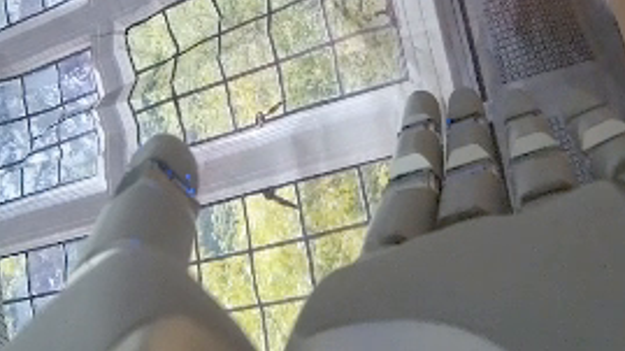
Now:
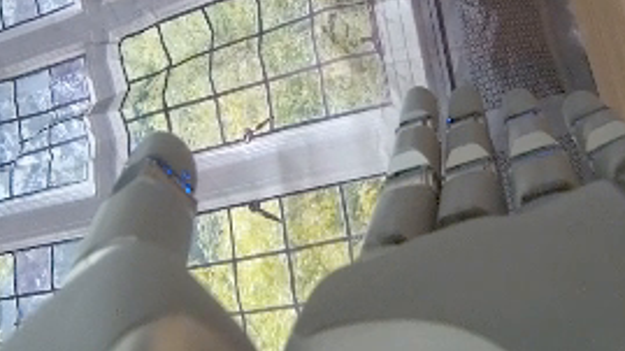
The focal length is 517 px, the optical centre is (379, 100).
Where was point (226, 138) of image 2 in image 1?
[238, 124]
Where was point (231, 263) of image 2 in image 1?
[247, 254]
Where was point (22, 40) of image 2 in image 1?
[28, 36]
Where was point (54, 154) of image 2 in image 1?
[64, 150]
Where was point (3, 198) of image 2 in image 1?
[14, 198]
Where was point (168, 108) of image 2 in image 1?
[177, 96]
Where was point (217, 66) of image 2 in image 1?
[226, 49]
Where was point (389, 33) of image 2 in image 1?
[404, 5]
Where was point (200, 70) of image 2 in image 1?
[209, 55]
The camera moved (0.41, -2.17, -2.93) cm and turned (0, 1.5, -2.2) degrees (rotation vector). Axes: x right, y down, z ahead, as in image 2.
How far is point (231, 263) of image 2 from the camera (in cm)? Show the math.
Same point in image 1: (247, 254)
Lens distortion: small, but non-square pixels can throw off triangulation
Depth by eye ≈ 57.6 cm
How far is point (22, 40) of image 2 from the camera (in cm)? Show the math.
Same point in image 1: (28, 36)
Lens distortion: small
With the camera's turn undone = (28, 36) rotated by (0, -1.5, 2.2) degrees = (11, 21)
Shift in y = 21 - 40 = -19 px
Pixels from centre = 21 - 100 = -79 px
Depth = (focal length × move down - pixels from centre × move ahead) / shift = (517 × (-2.17) - (-79) × (-2.93)) / (-19) = (-1121.89 - 231.47) / (-19) = -1353.36 / (-19) = 71.2 cm
